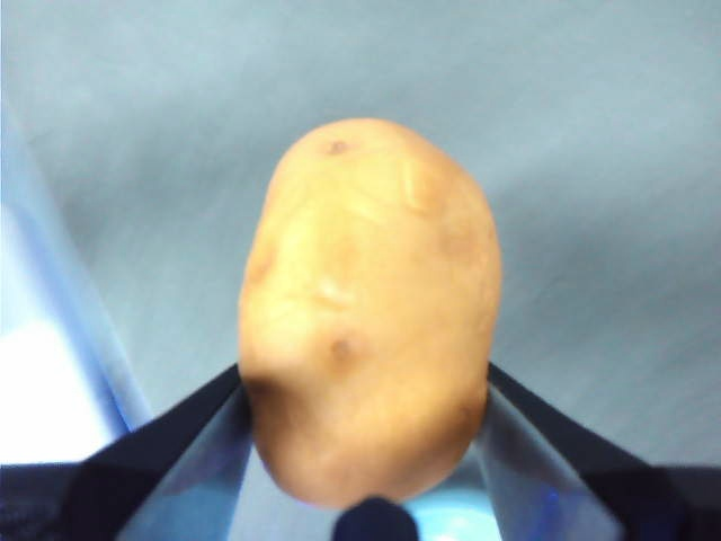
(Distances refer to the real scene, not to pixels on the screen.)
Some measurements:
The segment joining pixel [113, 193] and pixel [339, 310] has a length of ten inches.
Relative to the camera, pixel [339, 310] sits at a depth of five inches.
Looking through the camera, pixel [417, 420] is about five inches away.
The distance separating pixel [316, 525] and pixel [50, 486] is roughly ten inches.
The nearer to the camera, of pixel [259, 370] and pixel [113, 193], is pixel [259, 370].
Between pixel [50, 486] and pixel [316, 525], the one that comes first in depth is pixel [50, 486].
